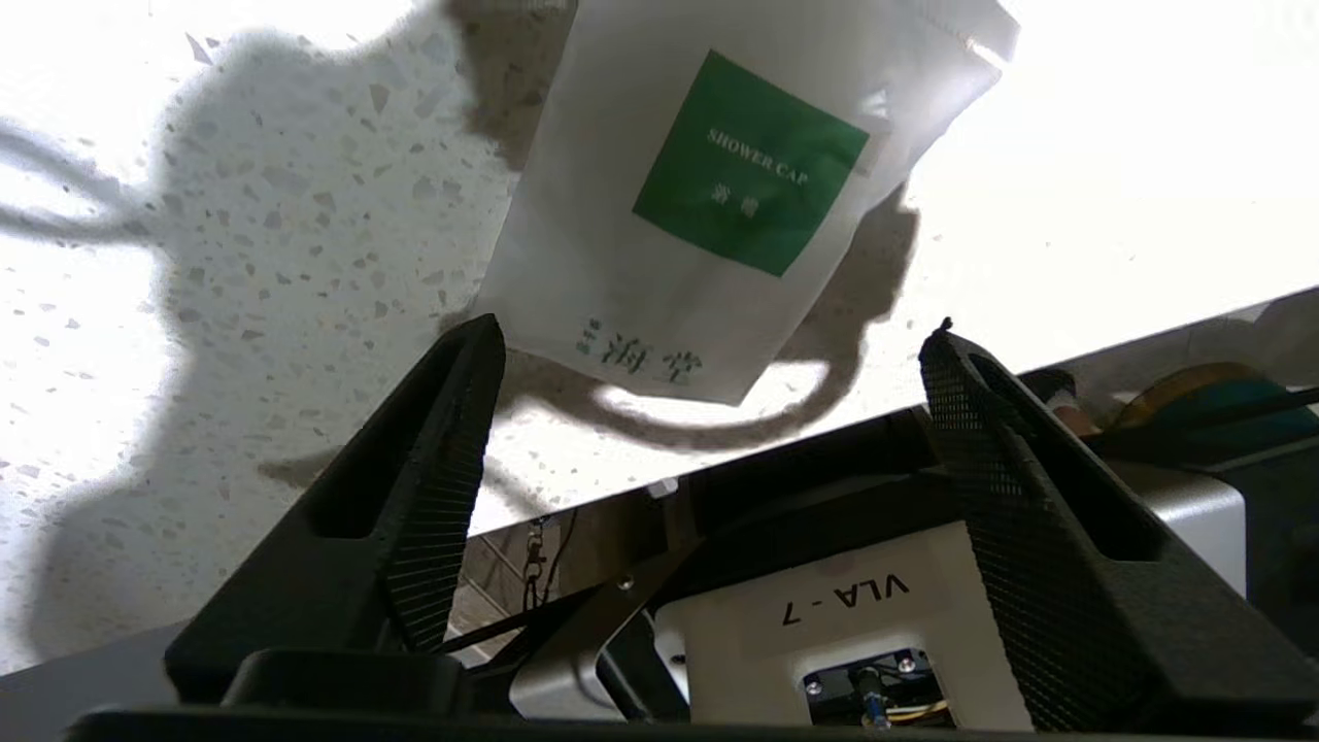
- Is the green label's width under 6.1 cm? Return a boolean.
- True
